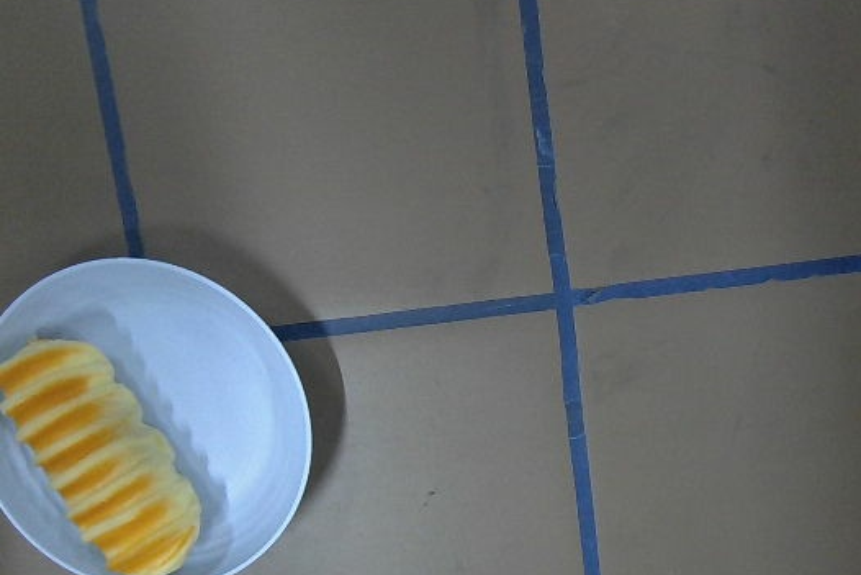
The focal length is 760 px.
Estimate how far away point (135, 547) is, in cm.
42.9
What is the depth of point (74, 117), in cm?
43.0
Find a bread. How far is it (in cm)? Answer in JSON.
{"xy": [107, 462], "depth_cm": 42.3}
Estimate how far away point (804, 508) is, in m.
0.472
